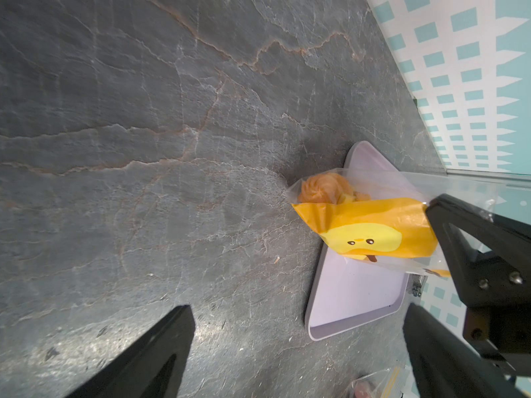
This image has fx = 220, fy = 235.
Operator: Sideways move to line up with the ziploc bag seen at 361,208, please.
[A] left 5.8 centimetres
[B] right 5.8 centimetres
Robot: [B]
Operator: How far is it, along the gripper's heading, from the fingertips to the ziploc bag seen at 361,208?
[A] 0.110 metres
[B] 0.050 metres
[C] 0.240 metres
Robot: [A]
